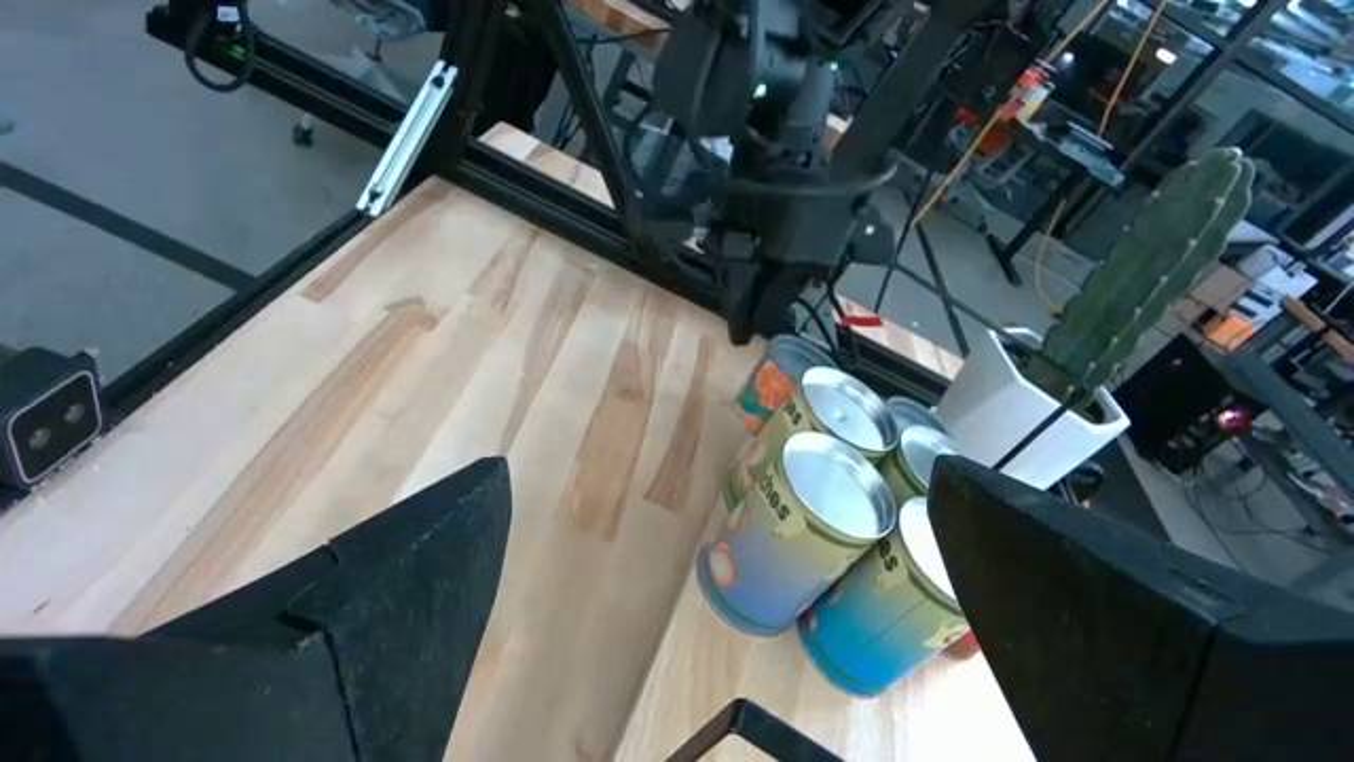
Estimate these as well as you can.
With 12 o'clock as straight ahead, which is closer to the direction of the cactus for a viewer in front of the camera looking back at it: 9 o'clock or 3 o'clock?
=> 9 o'clock
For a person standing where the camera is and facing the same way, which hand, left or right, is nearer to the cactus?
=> right
